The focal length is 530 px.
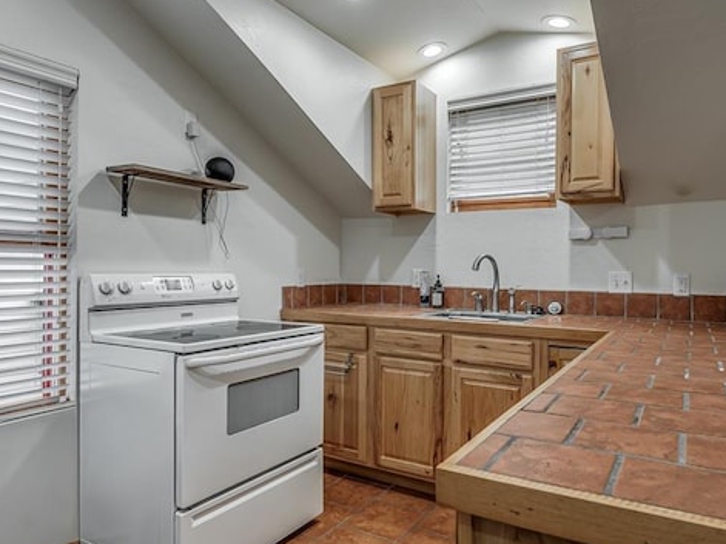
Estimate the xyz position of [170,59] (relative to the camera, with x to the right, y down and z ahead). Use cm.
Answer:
(-89, -98, 250)

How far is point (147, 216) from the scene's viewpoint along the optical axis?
240 centimetres

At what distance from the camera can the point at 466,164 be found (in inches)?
126

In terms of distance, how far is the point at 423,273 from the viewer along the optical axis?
10.7 feet

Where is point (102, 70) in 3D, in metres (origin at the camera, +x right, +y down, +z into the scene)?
(-1.07, -0.83, 2.23)

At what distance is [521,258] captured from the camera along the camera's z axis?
2.98 m

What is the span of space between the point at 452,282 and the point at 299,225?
0.98 metres

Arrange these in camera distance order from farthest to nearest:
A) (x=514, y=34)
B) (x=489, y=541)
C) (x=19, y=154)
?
(x=514, y=34)
(x=19, y=154)
(x=489, y=541)

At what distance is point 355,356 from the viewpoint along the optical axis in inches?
113

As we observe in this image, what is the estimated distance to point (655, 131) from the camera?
2034 millimetres

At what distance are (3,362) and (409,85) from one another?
233 centimetres

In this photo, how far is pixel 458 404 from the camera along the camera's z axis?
2.57m

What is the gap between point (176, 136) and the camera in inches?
99.2

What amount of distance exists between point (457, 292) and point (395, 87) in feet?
4.11

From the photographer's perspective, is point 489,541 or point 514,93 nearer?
point 489,541

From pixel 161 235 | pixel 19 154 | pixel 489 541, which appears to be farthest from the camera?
pixel 161 235

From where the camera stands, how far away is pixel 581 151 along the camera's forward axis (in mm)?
2486

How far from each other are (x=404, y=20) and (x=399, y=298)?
1614 millimetres

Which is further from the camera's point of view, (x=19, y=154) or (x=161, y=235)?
(x=161, y=235)

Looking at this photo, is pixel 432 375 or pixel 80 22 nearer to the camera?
pixel 80 22

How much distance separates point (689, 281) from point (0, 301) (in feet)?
9.62

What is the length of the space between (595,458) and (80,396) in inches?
79.8

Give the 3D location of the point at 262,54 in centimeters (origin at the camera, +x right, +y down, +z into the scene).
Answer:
(-46, -100, 246)
